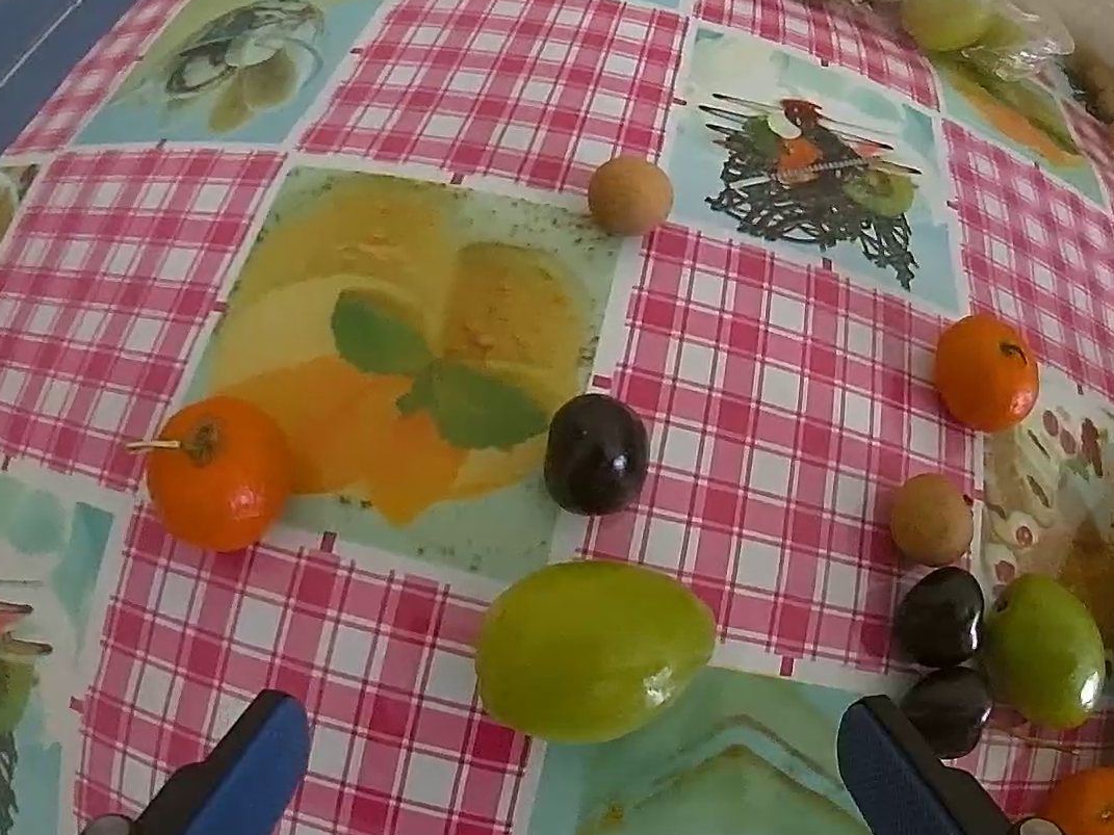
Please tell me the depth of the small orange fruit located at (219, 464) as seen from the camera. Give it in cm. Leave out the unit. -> 12.9
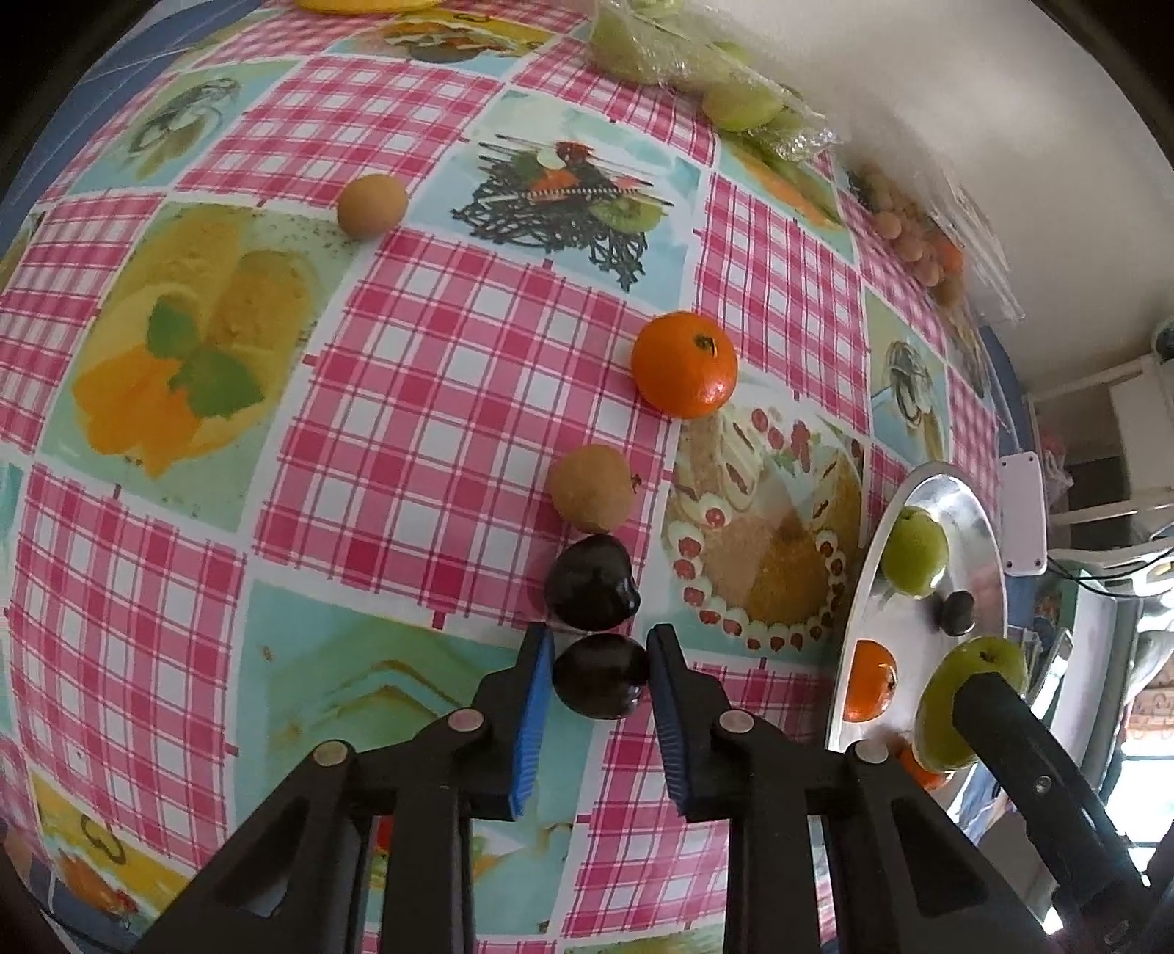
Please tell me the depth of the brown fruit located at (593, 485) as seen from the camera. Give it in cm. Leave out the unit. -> 12.7
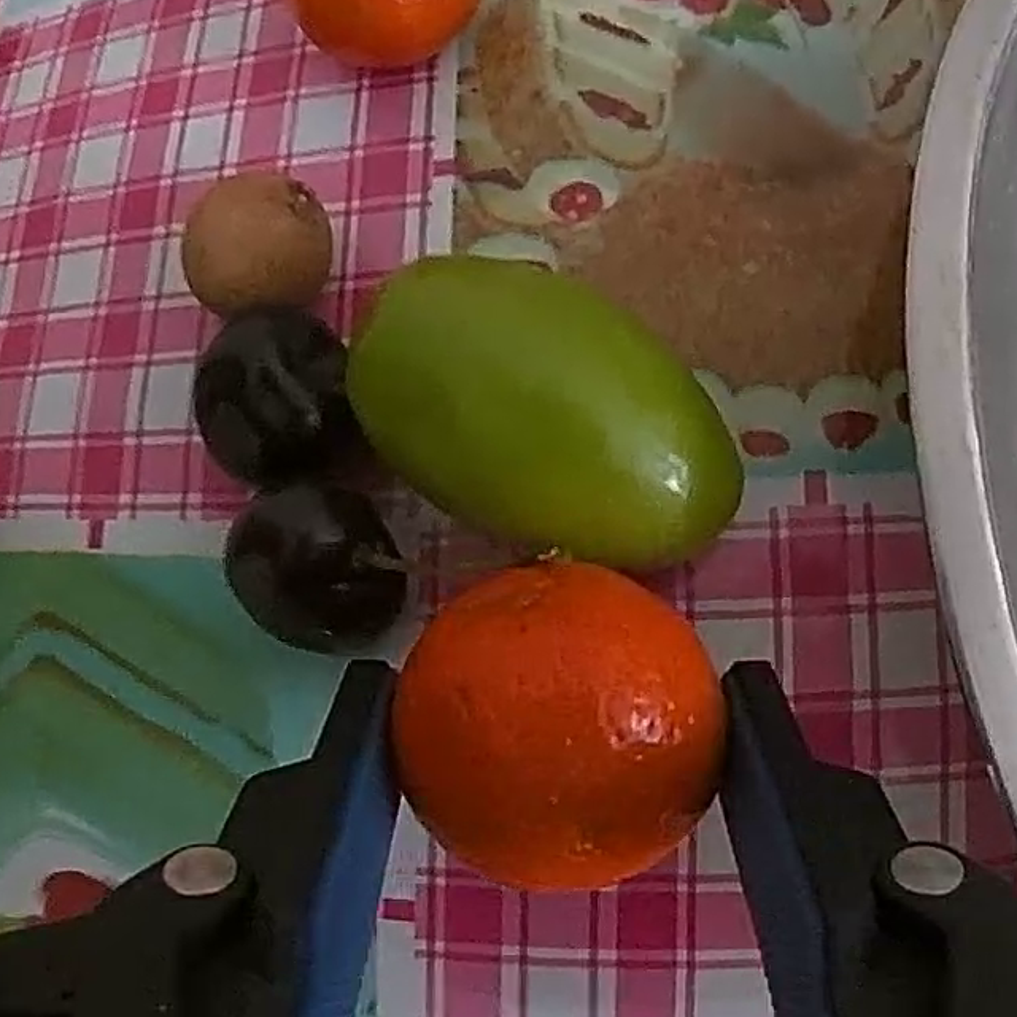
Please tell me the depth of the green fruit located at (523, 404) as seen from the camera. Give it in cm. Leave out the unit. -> 12.5
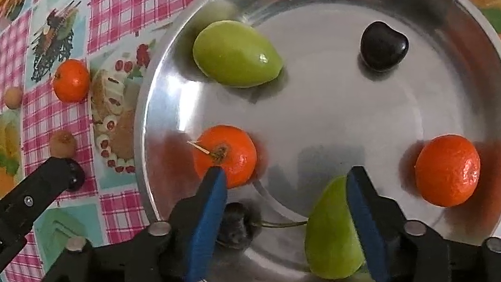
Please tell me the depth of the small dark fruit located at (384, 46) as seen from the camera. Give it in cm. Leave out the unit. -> 16.3
